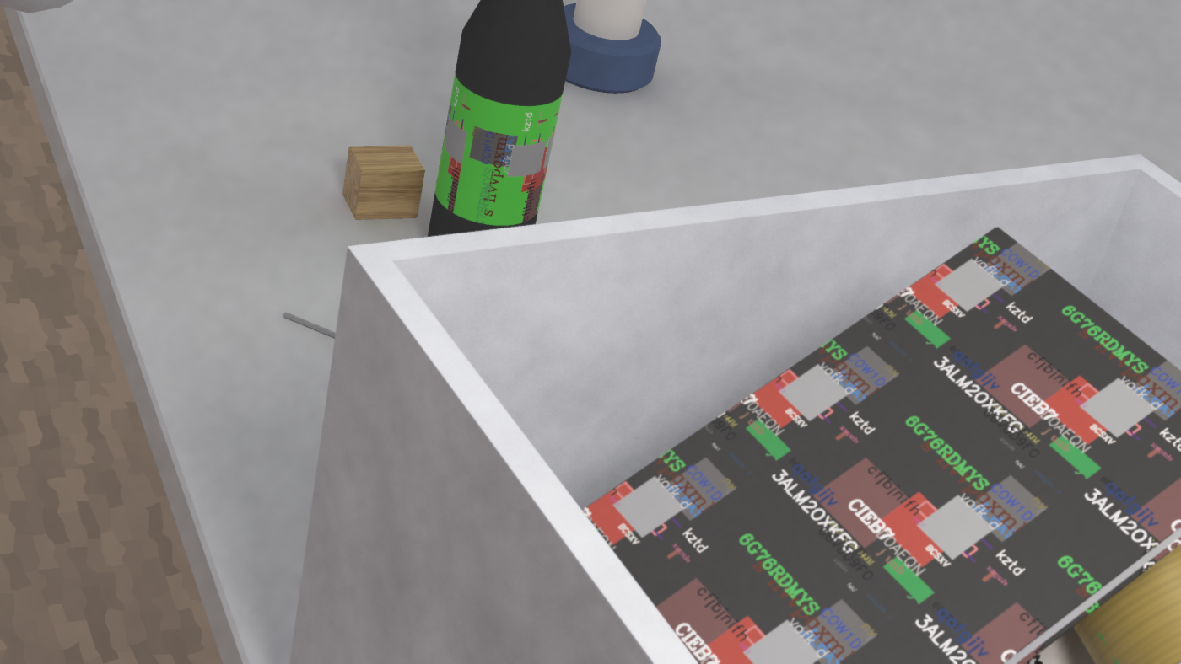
- Give me the depth of the block at column 383, row 182.
A: 52 cm
B: 27 cm
C: 100 cm
- C: 100 cm
- Can you tell how far the spot at pixel column 735, row 377 is from the camera?
A: 45 cm
B: 29 cm
C: 69 cm
- C: 69 cm
- Where along the depth axis is the spot at pixel column 541, row 47, counting from the camera?
A: 186 cm
B: 90 cm
- B: 90 cm
- How far from the camera would you say the spot at pixel column 1158, row 159 is?
A: 78 cm
B: 131 cm
- B: 131 cm
- Depth of the spot at pixel column 1179, row 489 from the viewer?
A: 180 cm
B: 97 cm
C: 53 cm
D: 28 cm
- C: 53 cm
- How far are the block at column 383, row 182 and the spot at pixel column 1070, row 661 from each other?
A: 6 cm
B: 12 cm
C: 53 cm
D: 25 cm
- C: 53 cm
- Determine whether the spot at pixel column 575, row 548 is positioned farther from the camera than the spot at pixel column 591, row 479.
A: Yes
B: No
- B: No
